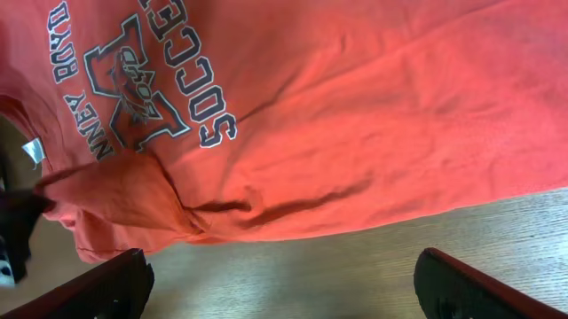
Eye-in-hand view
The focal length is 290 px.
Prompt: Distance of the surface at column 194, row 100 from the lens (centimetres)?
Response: 30.3 centimetres.

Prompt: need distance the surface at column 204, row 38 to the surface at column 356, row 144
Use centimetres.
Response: 18.1 centimetres.

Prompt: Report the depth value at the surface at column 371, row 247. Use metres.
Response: 0.269 metres.

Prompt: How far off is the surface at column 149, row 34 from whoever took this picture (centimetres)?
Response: 30.7 centimetres.

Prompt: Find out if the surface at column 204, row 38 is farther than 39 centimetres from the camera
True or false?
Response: False.

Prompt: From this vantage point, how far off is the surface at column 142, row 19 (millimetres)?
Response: 307 millimetres.

